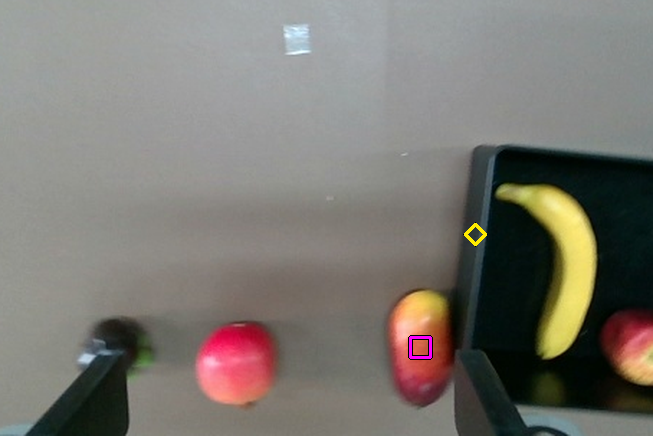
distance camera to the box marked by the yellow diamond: 53 centimetres
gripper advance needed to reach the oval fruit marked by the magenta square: 37 centimetres
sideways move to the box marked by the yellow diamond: right 15 centimetres
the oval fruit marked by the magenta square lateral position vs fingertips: right 10 centimetres
